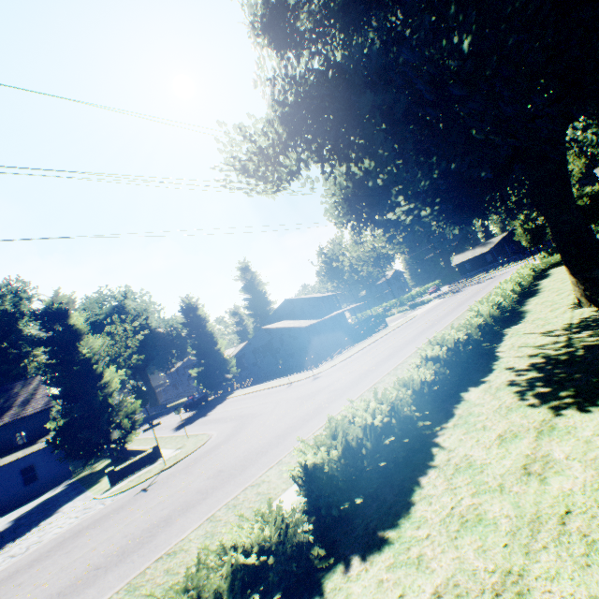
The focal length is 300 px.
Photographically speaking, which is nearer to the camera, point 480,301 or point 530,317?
point 530,317

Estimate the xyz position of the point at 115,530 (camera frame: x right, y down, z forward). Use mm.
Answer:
(-6572, 8245, 10703)

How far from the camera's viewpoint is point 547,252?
39.6 meters

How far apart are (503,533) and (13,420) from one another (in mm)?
40527

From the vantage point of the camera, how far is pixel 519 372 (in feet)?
31.4

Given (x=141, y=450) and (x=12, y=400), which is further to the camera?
(x=12, y=400)

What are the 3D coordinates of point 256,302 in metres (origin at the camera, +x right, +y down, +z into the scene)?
(-10.03, 0.77, 70.56)

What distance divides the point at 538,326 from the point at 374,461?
11.6m

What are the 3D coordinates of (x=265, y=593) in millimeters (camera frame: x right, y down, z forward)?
(-532, 4584, 4664)

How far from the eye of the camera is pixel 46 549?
1160 centimetres

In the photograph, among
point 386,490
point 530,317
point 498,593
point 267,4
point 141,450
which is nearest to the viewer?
point 498,593

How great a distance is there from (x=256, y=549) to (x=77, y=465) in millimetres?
39816

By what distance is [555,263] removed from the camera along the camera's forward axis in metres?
29.5

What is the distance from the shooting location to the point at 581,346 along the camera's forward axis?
9.59m

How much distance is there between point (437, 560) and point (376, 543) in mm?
1126

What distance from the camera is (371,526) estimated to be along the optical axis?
5.72 m

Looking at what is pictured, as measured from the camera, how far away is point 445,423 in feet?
27.5

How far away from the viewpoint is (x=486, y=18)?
7.66m

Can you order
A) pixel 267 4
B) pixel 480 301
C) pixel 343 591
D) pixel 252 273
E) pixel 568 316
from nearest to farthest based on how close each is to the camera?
pixel 343 591
pixel 267 4
pixel 568 316
pixel 480 301
pixel 252 273

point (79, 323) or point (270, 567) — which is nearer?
point (270, 567)

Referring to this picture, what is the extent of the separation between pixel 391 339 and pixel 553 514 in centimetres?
2420

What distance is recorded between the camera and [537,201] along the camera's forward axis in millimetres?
13547

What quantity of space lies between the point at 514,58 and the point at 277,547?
13173 mm
